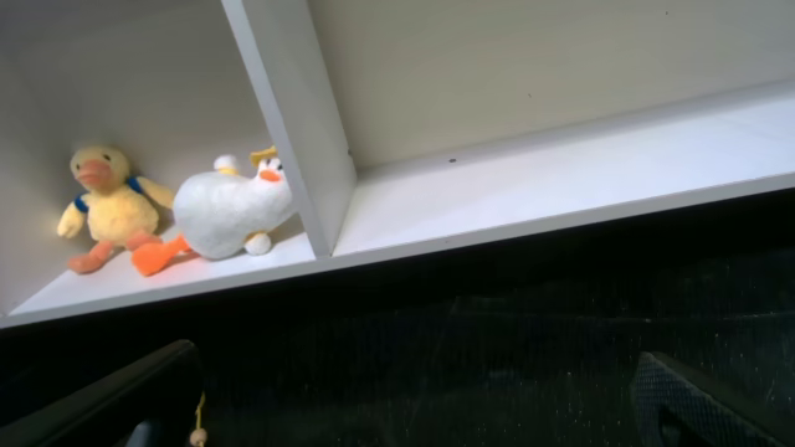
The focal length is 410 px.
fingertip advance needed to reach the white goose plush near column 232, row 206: 22.6 cm
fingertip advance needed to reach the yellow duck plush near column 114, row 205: 30.2 cm
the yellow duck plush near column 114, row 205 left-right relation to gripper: Left
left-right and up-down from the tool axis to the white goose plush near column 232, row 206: 13.8 cm left, 6.9 cm down
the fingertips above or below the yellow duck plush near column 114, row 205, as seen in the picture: Below
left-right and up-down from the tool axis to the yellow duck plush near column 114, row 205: 29.8 cm left, 10.5 cm down
